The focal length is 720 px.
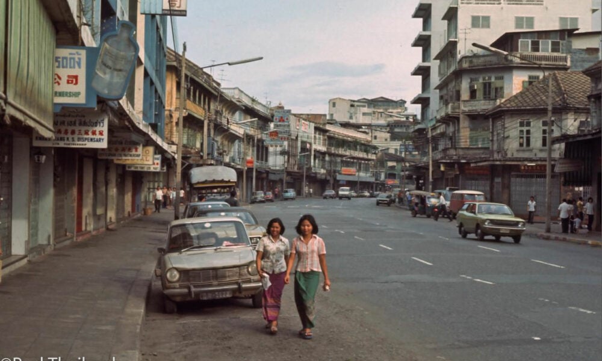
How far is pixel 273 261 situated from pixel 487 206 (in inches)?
834

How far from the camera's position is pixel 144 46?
118 ft

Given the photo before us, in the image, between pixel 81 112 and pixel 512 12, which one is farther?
pixel 512 12

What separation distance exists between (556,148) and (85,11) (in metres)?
46.0

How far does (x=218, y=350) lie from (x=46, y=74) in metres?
7.40

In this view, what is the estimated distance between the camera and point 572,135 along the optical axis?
123 feet

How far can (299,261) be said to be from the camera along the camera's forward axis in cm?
954

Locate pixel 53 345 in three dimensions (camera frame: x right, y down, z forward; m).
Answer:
(-2.76, 1.84, 8.02)

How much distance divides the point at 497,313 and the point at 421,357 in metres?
3.39

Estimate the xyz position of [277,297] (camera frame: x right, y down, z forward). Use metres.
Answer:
(-0.31, 1.58, 9.70)

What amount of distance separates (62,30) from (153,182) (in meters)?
39.6

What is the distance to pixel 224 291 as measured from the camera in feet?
37.1

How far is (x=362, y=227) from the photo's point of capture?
36.1 metres

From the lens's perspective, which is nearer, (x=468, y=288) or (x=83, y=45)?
(x=468, y=288)

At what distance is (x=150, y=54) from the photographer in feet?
131

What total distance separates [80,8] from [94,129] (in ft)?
9.32

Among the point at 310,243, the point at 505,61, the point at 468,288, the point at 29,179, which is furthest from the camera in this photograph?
the point at 505,61

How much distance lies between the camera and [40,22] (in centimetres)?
1317

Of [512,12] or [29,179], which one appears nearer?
[29,179]

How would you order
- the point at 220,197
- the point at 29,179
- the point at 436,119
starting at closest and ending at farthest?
the point at 29,179
the point at 220,197
the point at 436,119

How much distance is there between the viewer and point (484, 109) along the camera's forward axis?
63.7 meters

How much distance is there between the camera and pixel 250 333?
390 inches

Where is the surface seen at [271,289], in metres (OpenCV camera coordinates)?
(-0.40, 1.47, 9.70)
